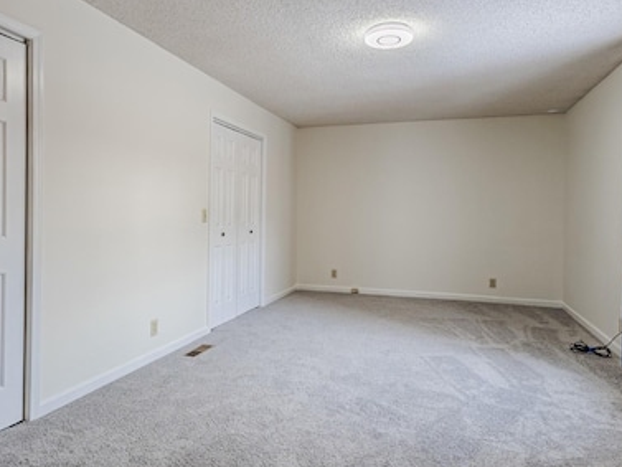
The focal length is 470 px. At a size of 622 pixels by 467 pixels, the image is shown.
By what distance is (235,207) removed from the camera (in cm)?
527

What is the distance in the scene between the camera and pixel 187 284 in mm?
4268

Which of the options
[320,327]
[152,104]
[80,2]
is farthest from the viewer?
[320,327]

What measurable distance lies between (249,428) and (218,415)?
0.84 ft

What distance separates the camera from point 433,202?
266 inches

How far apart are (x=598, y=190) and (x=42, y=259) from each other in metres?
4.90

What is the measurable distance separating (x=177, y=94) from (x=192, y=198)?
930mm

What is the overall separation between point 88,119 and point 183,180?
124cm

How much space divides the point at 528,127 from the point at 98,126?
5.43 m

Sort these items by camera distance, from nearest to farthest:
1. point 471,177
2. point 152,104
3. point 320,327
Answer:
point 152,104, point 320,327, point 471,177

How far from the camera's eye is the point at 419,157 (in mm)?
6763

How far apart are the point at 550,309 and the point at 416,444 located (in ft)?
14.4

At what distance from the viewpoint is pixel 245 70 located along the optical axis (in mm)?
4341

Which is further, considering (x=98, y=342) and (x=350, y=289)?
(x=350, y=289)

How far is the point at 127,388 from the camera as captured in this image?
10.3 ft

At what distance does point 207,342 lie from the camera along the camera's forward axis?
4309mm

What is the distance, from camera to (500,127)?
6.47 meters

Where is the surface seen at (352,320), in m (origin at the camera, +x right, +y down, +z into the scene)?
(0.44, 0.96, 5.31)

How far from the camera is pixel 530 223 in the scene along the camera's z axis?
6426mm

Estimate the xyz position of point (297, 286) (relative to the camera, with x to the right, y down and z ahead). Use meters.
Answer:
(-0.22, 0.81, 7.35)

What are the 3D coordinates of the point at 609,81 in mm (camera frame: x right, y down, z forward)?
(2753, -1411, 4514)

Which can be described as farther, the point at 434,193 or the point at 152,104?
the point at 434,193

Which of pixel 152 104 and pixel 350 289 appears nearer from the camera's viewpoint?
pixel 152 104
